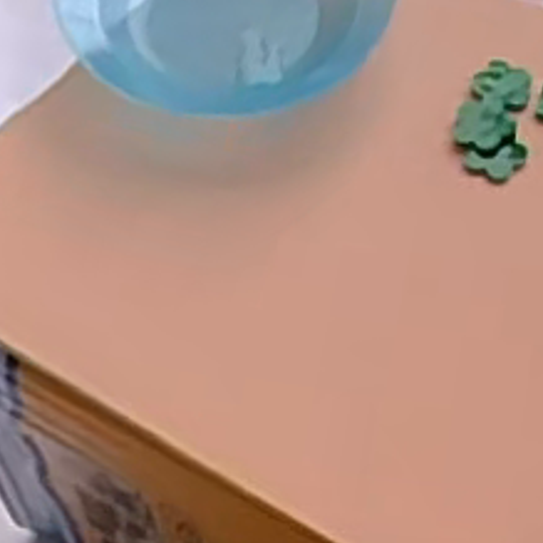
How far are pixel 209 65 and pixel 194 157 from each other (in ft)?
0.181

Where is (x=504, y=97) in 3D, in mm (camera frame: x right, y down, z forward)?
(89, -66, 520)

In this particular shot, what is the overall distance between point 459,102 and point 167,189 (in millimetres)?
116

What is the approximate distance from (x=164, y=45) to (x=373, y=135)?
0.307 feet

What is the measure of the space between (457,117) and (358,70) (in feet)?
0.136

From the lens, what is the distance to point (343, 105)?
515mm

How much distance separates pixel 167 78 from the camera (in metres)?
0.527

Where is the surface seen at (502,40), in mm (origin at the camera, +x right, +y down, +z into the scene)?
(90, -90, 533)

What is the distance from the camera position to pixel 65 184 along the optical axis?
496 millimetres

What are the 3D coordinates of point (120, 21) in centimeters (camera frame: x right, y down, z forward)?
(-5.8, -9.7, 53.9)

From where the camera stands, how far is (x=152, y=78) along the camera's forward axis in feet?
1.715

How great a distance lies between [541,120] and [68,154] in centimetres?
17.5

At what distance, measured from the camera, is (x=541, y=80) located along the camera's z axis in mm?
524

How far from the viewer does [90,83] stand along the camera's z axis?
51.3 cm

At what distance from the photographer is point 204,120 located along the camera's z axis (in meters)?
0.499

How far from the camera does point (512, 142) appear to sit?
511 millimetres

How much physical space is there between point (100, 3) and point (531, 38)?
167mm

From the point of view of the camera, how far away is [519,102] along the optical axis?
52.1 centimetres
